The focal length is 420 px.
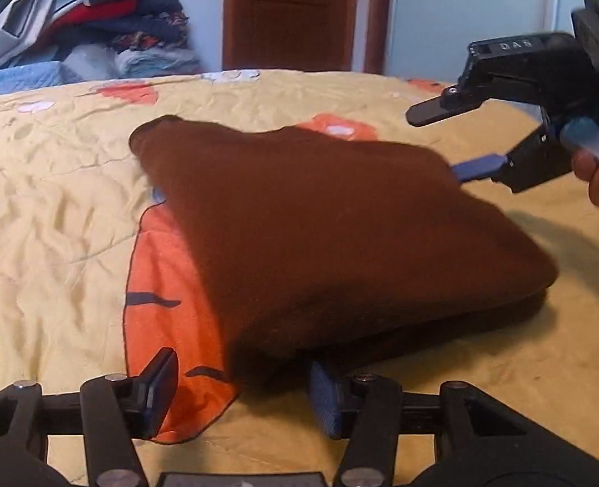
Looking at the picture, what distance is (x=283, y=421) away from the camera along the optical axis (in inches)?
6.18

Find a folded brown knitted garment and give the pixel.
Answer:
(337,238)

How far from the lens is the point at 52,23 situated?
4.791 feet

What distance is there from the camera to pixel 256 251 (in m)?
0.17

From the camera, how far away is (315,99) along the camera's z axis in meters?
0.58

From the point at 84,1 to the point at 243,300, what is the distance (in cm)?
198.2

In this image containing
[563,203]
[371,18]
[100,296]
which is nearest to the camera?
[100,296]

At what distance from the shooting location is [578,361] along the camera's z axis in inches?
7.71

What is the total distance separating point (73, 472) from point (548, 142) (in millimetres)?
341

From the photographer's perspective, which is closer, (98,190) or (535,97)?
(535,97)

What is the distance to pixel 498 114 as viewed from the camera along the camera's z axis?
0.66 meters

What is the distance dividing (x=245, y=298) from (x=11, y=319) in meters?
0.13

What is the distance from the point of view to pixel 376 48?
1619 millimetres

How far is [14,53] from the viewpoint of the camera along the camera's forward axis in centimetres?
136.3

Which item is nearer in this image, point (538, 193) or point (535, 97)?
point (535, 97)

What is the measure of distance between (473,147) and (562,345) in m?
0.33

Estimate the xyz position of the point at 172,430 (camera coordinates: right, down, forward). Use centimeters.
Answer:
(-4.8, 7.3, 14.6)

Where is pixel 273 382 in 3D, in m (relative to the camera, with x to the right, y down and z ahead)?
(-0.010, 0.059, 0.173)
